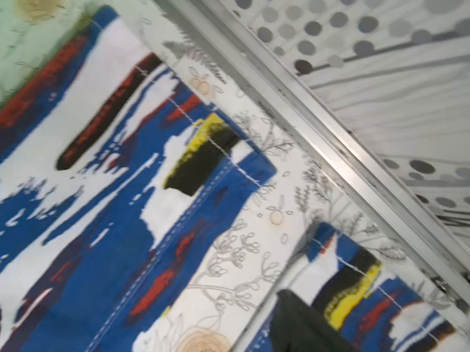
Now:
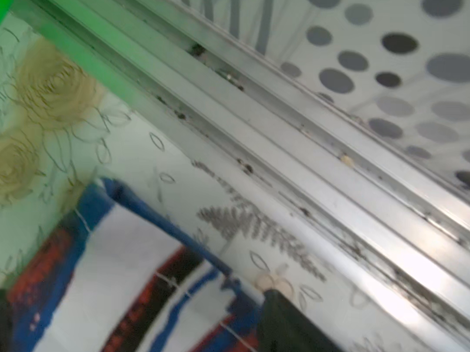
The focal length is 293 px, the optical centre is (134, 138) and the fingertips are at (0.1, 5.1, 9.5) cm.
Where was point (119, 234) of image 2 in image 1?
[116, 39]
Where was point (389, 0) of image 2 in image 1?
out of view
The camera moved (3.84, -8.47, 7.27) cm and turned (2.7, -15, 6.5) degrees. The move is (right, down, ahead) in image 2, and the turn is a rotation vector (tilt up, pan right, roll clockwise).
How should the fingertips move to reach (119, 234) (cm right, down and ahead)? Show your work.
Same point in image 1: (116, 39)
Lens distortion: small, but non-square pixels can throw off triangulation
Depth by eye ≈ 11.8 cm
Right of the camera ≈ -0.6 cm
Down from the camera ≈ 3.6 cm
Offset = (right, down, depth) − fingertips = (-0.6, 3.6, 11.8) − (0.1, 5.1, 9.5) = (-0.7, -1.5, 2.3) cm
Between the fingers? no
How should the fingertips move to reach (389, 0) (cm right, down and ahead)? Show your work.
Same point in image 1: out of view, so can't triangulate
Depth by eye ≈ 9.7 cm
Right of the camera ≈ 8.5 cm
Down from the camera ≈ -4.3 cm
Offset = (right, down, depth) − fingertips = (8.5, -4.3, 9.7) − (0.1, 5.1, 9.5) = (8.4, -9.4, 0.2) cm
Between the fingers? no
